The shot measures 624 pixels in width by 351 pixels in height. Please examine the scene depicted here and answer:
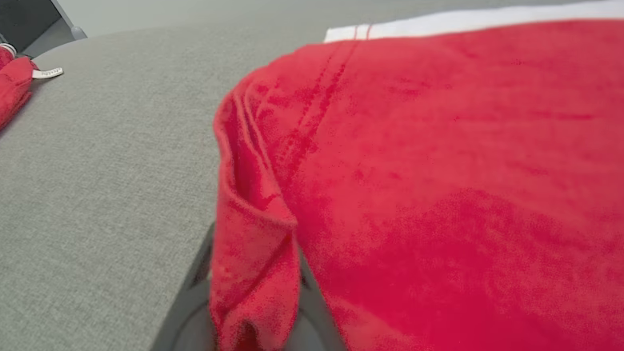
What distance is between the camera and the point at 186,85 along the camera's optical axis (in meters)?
0.28

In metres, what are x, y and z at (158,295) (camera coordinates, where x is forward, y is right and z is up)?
(0.156, -0.066, -0.051)

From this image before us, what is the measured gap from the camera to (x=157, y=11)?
0.79 m

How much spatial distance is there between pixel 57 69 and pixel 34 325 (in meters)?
0.34

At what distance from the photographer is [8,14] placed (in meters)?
1.67

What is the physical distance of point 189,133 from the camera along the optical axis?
234mm

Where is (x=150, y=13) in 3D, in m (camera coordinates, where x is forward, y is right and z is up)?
(0.802, -0.338, 0.340)

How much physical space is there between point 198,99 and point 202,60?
0.07 metres

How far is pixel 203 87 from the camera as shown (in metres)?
0.28

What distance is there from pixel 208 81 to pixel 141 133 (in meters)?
0.06

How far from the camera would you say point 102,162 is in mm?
235

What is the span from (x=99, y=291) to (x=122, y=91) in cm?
19.7

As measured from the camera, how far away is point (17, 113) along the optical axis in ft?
1.11

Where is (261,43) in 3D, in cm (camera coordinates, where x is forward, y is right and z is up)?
(31.5, -4.1, 10.4)

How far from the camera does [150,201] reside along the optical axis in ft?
0.65

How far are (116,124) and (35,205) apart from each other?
0.257ft

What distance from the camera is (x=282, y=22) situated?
0.35 m
